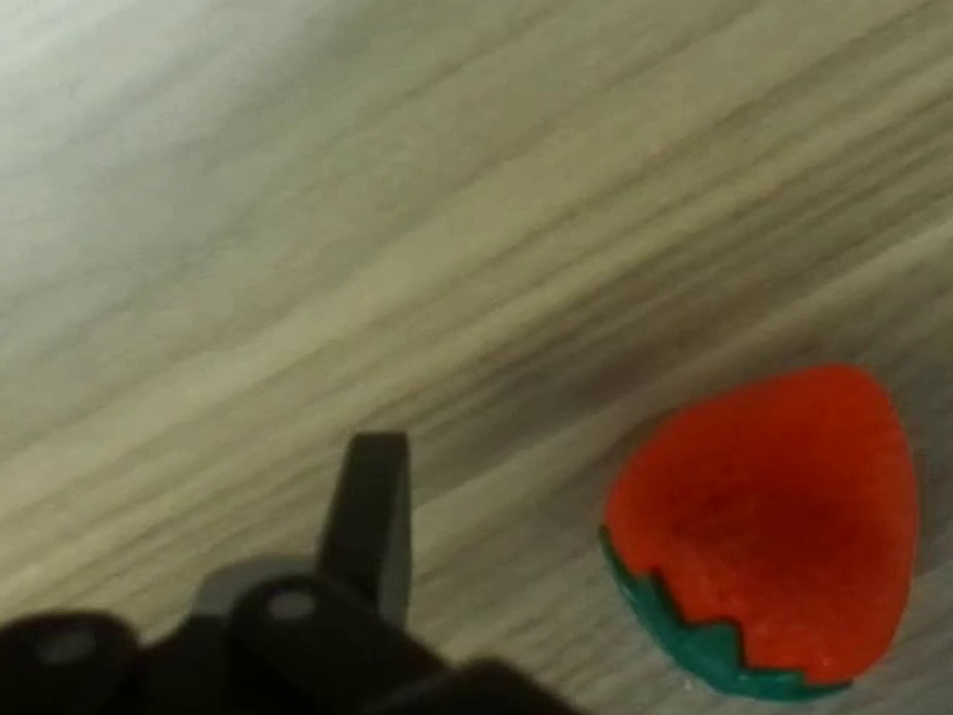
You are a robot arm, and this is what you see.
Q1. Tell me how wide the orange toy located at (x=780, y=523) is.
A1. 1.8 inches

Q2. Find the distance between the orange toy located at (x=780, y=523) and the camera.
A2. 6.7 inches

